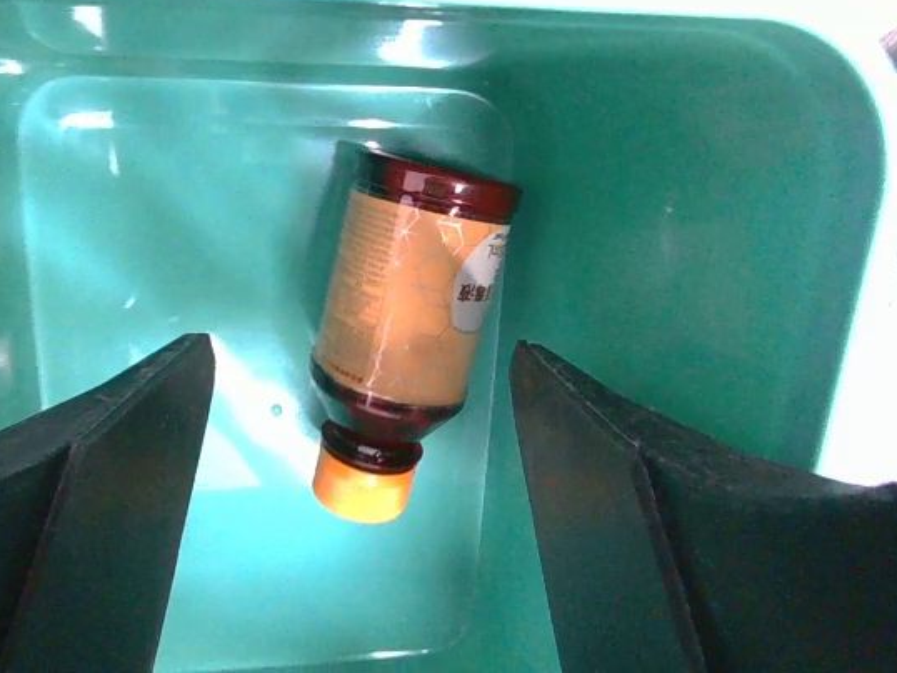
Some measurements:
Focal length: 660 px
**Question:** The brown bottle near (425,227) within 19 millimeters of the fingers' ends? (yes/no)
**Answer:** no

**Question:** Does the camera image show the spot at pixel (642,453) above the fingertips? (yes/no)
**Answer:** no

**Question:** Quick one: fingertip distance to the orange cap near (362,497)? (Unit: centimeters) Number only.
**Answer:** 5

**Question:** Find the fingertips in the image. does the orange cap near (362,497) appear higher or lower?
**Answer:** lower

